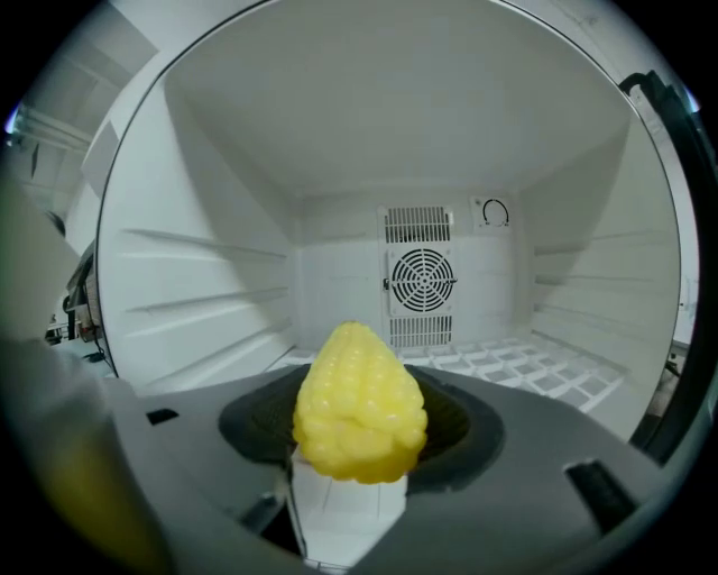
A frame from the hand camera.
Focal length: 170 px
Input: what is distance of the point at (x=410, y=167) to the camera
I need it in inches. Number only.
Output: 6.7
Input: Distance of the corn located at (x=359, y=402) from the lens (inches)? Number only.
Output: 2.9
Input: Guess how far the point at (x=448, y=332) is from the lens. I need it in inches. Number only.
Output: 8.2
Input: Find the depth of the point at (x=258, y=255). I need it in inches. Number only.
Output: 6.0
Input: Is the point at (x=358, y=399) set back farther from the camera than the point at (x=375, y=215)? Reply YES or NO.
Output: NO
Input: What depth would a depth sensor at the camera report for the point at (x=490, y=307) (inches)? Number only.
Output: 7.8
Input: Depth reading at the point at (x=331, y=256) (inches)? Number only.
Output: 8.6
